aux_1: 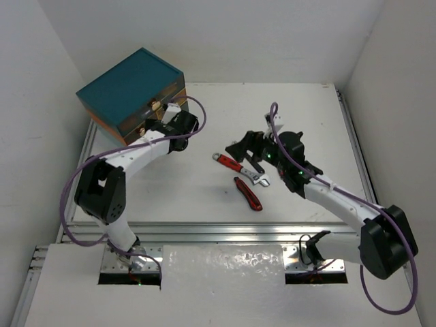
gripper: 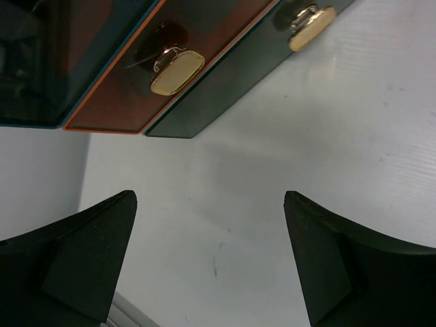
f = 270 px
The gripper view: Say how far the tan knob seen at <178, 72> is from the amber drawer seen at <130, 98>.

about 40 millimeters

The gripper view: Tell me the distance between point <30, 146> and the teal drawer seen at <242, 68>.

about 413 millimeters

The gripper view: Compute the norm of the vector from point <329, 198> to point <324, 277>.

about 165 millimeters

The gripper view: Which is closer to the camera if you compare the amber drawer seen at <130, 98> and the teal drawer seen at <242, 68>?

the amber drawer

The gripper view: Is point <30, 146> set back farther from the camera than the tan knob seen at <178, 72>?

yep

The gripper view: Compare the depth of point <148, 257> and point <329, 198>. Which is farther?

point <148, 257>

